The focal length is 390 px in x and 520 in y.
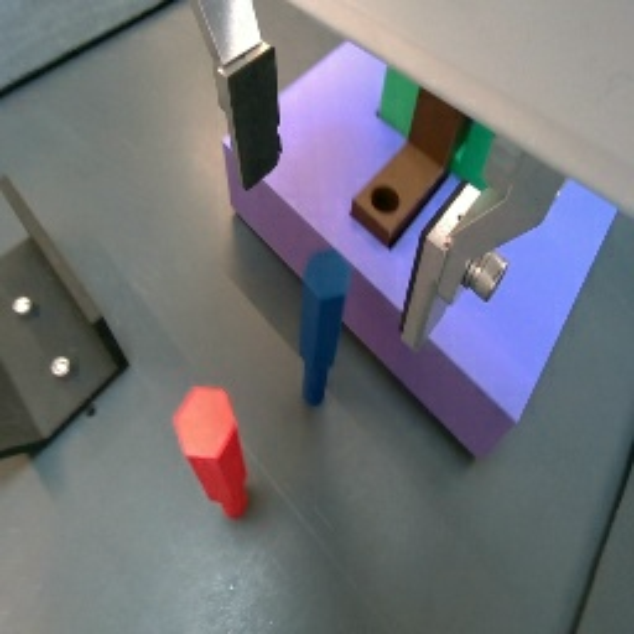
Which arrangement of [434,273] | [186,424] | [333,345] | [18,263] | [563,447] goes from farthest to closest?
[18,263]
[563,447]
[333,345]
[186,424]
[434,273]

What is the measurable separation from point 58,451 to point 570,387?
0.34 meters

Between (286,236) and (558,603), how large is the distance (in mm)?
234

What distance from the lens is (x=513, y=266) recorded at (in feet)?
0.79

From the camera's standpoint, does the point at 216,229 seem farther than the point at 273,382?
Yes

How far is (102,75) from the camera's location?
1.260 ft

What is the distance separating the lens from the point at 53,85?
1.226ft

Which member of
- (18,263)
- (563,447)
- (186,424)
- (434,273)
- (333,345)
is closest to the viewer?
(434,273)

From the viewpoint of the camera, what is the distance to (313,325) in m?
0.19

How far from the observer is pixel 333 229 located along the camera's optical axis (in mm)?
245

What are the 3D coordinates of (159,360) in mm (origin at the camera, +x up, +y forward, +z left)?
(-22, 262, 102)

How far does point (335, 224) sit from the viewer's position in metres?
0.25

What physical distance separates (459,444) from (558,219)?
0.436 feet

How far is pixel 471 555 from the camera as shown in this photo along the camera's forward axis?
223mm

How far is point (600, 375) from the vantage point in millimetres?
275

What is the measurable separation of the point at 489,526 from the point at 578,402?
10.0 cm

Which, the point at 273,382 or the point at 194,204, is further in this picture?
the point at 194,204

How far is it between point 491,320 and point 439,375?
38 millimetres

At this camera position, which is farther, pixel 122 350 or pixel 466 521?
pixel 122 350

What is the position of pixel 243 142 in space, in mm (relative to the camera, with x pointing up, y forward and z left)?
(56, 164, 28)

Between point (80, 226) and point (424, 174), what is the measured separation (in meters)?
0.26

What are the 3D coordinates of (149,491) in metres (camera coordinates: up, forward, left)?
(-0.078, 0.228, 0.095)

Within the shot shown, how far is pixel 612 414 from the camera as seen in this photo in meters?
0.26
